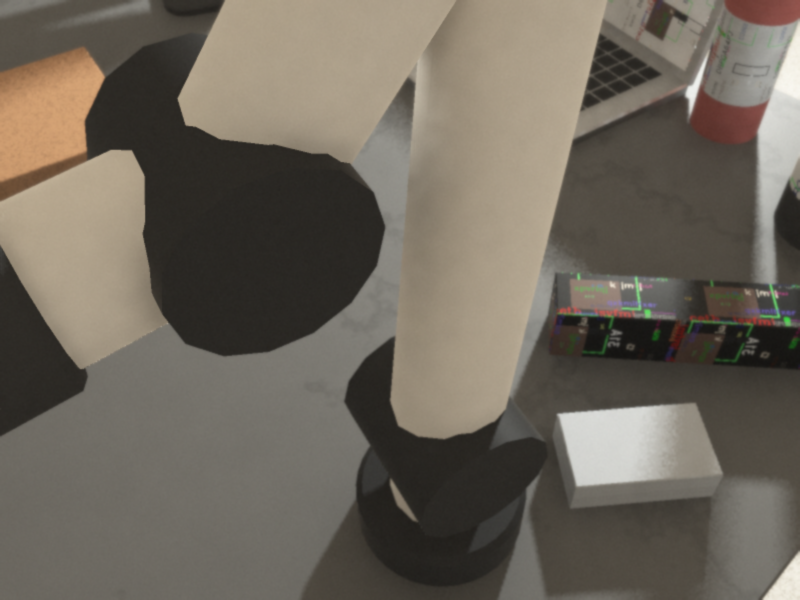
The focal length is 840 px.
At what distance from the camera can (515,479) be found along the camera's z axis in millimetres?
431

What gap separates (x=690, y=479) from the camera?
1.628 feet

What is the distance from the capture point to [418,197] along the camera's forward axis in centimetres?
31.2

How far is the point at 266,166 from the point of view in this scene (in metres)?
0.239

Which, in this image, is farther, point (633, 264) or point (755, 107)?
point (755, 107)

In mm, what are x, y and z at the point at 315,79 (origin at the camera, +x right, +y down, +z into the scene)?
(-24, -62, 234)

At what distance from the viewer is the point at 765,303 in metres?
0.558

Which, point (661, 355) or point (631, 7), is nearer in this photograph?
point (661, 355)

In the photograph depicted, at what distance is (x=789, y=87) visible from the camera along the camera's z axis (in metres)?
2.045

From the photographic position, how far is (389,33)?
23.0cm

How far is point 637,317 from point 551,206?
0.859 ft

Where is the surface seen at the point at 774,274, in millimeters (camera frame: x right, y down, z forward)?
(284, -19, 636)

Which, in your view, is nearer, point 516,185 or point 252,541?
point 516,185

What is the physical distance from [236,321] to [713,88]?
57.7 cm

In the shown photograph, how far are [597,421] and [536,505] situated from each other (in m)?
0.064

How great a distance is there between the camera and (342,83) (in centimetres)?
23.7

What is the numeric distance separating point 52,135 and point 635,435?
53.8 cm

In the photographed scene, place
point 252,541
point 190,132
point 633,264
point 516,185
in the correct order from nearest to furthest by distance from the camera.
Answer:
point 190,132
point 516,185
point 252,541
point 633,264

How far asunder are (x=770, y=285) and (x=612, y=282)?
106 mm

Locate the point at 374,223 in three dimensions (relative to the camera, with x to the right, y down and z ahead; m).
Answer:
(-0.008, -0.025, 0.272)

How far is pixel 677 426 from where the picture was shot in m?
0.518

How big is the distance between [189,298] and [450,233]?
10.3 centimetres

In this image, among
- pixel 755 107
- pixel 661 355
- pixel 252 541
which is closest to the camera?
pixel 252 541
